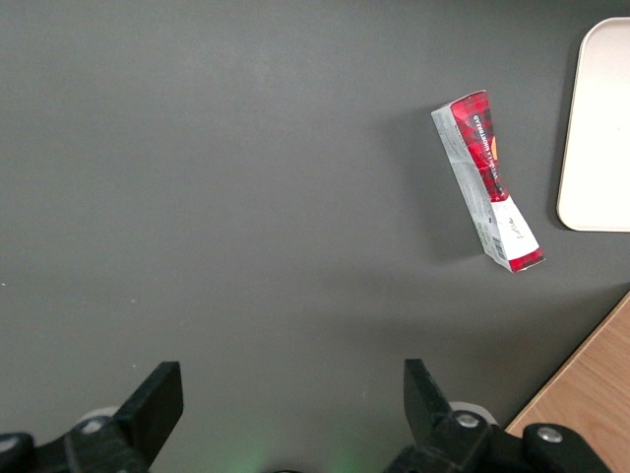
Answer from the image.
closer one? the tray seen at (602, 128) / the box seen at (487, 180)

box

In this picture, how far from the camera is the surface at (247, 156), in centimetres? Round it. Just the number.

54

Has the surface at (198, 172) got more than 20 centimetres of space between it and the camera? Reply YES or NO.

YES.

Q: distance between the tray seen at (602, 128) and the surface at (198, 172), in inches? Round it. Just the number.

22

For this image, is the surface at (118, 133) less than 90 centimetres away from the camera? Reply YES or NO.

YES.

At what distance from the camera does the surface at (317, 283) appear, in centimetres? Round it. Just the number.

57

